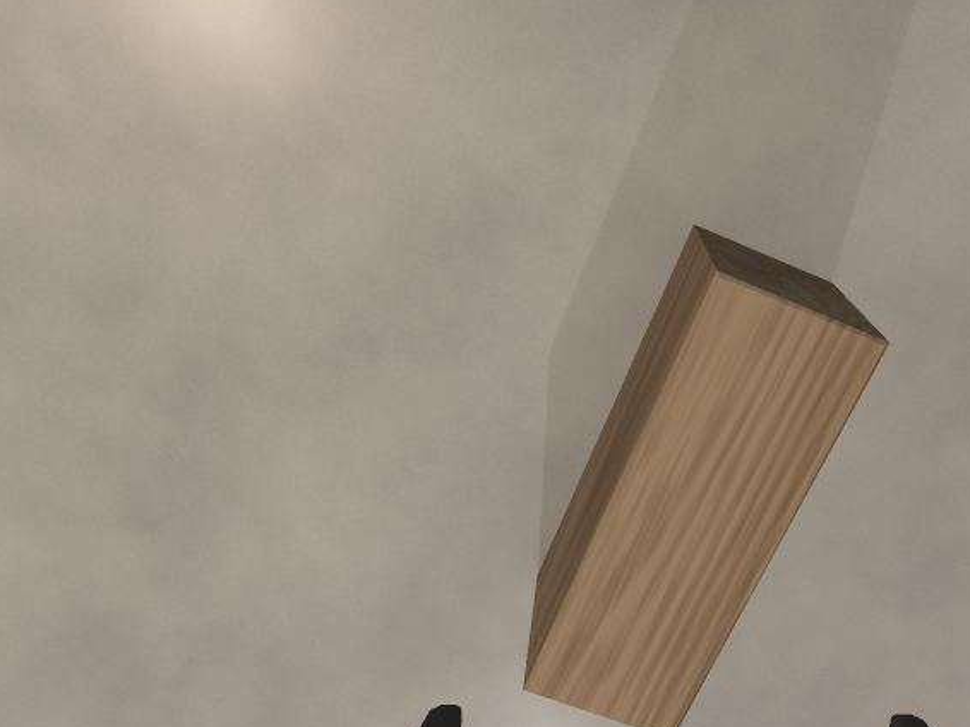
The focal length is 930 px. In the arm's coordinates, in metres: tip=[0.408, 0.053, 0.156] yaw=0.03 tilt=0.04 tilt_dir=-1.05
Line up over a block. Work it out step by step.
Block: at (694, 480)
Going straight down, the gripper lands at: (652, 497)
Error right in the picture ≈ 0.010 m
Error up in the picture ≈ 0.005 m
Picture right, in the arm's axes = (cos(yaw), sin(yaw)) = (cos(0.03), sin(0.03)) = (1.000, 0.030)
Picture up, in the arm's axes = (-sin(yaw), cos(yaw)) = (-0.030, 1.000)
Move = error right * picture right + error up * picture up = 0.010 * (1.000, 0.030) + 0.005 * (-0.030, 1.000) = (0.010, 0.005) m
New position = tip + move = (0.408, 0.053) + (0.010, 0.005) = (0.418, 0.058) m
Distance to move = sqrt(0.010^2 + 0.005^2) = 0.011 m
Lined up before the move (within 0.02 m)? 0.011 < 0.02, so yes
